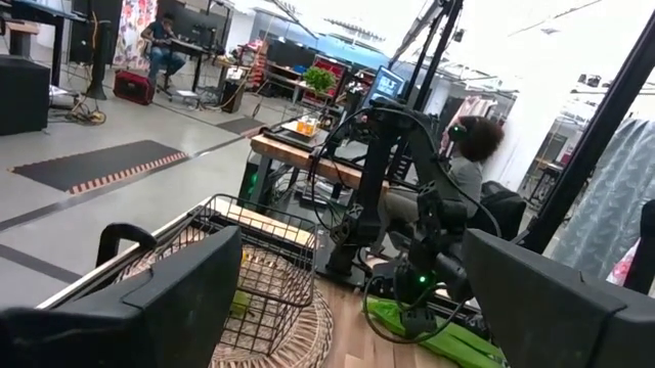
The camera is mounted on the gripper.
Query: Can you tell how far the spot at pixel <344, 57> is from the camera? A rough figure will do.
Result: 5.1 metres.
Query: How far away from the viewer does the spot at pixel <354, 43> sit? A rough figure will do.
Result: 5.1 metres.
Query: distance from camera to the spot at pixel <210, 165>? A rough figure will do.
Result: 3.3 metres.
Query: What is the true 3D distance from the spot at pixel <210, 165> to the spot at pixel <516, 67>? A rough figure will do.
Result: 4.2 metres.
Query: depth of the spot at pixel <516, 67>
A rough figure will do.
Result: 4.5 metres.
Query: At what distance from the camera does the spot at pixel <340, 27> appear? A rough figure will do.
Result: 5.0 metres.
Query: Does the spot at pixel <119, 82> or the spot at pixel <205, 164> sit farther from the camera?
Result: The spot at pixel <119, 82>.
